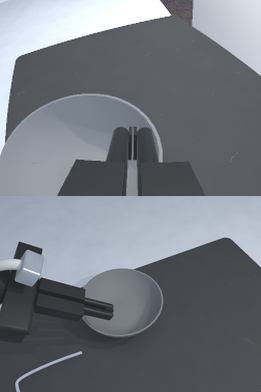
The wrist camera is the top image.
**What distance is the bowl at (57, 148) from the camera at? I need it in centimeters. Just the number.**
23.8

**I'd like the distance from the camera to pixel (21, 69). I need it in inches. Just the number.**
15.6

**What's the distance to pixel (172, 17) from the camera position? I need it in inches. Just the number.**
20.0

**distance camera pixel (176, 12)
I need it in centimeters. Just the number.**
258.5

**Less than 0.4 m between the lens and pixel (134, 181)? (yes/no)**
Yes.

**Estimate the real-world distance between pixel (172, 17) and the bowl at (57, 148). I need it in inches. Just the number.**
16.9

